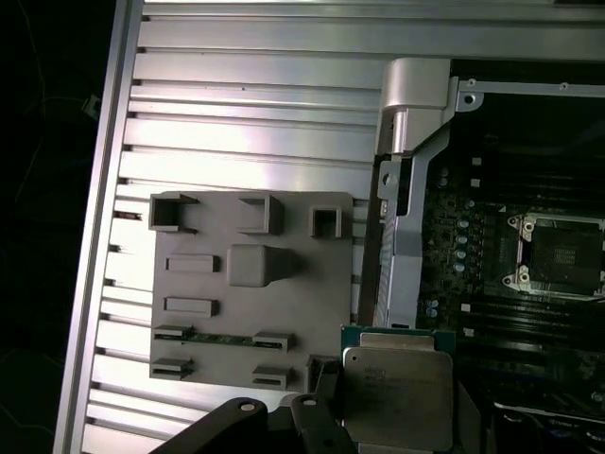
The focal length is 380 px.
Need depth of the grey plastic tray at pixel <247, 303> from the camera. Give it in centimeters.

Approximately 39.0 cm.

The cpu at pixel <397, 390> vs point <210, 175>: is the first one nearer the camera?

yes

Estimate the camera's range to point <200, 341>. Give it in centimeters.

That's 38.2 cm.

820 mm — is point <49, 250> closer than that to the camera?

no

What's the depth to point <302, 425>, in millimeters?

Point <302, 425> sits about 94 mm away.

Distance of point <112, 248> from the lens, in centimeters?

43.3 cm or so.

